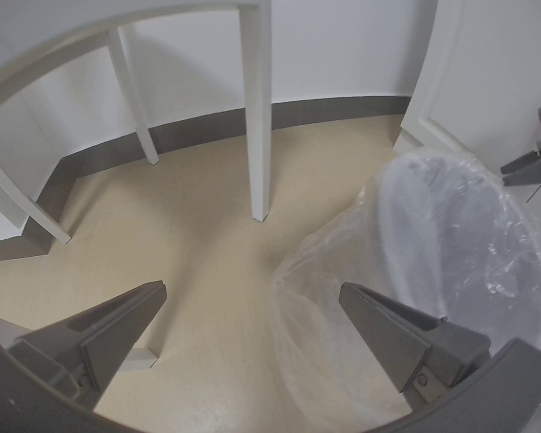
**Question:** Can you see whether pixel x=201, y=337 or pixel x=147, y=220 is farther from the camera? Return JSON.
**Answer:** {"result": "pixel x=147, y=220"}

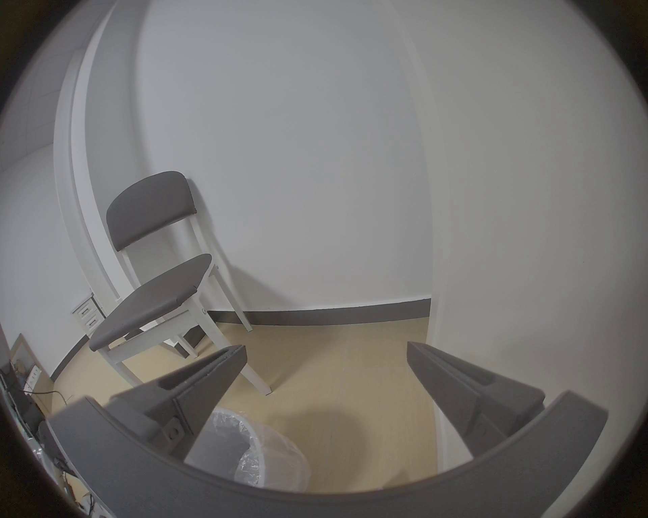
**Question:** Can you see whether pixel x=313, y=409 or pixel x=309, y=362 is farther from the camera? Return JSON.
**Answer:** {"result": "pixel x=309, y=362"}

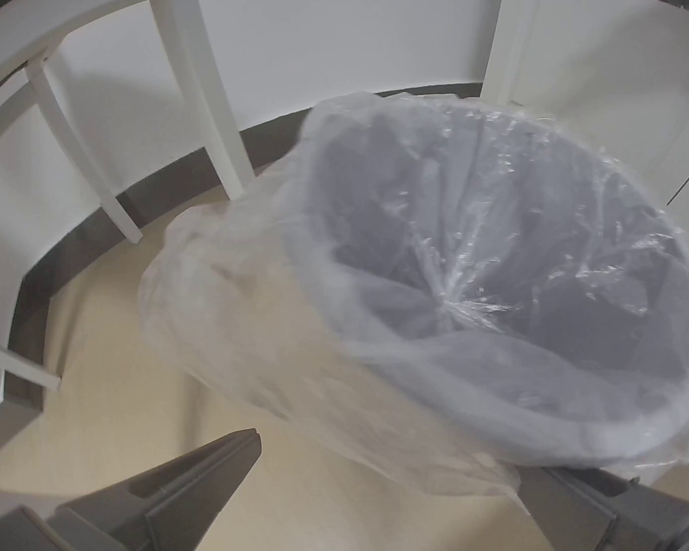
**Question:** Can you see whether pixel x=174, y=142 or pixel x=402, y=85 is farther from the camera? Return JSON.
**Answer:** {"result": "pixel x=402, y=85"}

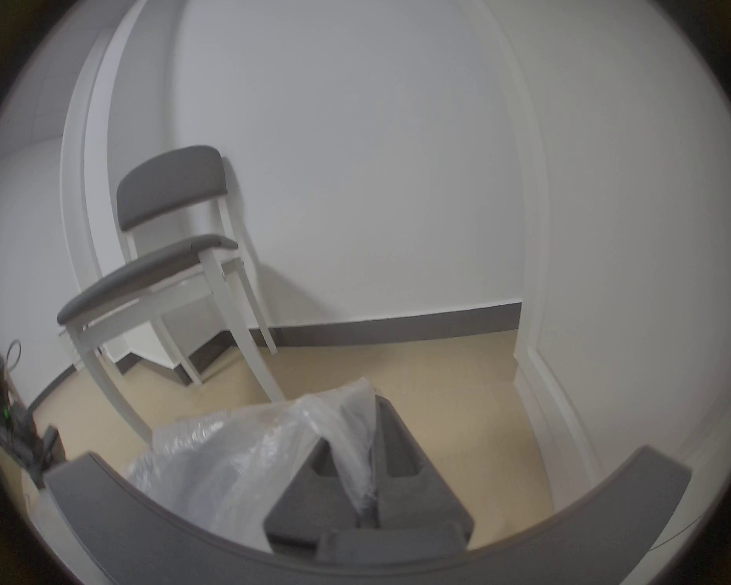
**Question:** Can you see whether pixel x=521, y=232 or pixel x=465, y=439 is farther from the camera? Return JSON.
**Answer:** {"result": "pixel x=521, y=232"}

